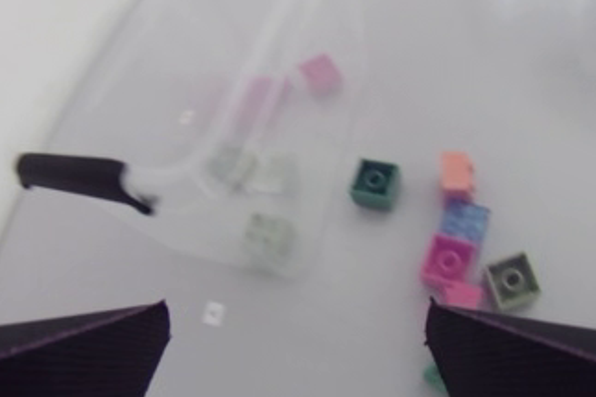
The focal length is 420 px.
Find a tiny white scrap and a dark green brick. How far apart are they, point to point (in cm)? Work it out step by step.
Tiny white scrap: at (216, 311), depth ~ 32.6 cm
Dark green brick: at (373, 181), depth ~ 32.0 cm
Gap across the image ~ 16.1 cm
Depth gap = 32.6 - 32.0 = 0.6 cm
Distance = sqrt(gap across the image**2 + depth gap**2) = sqrt(16.1**2 + 0.6**2) = 16.1 cm
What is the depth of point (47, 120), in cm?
55.3
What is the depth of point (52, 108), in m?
0.559
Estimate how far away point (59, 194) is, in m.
0.476
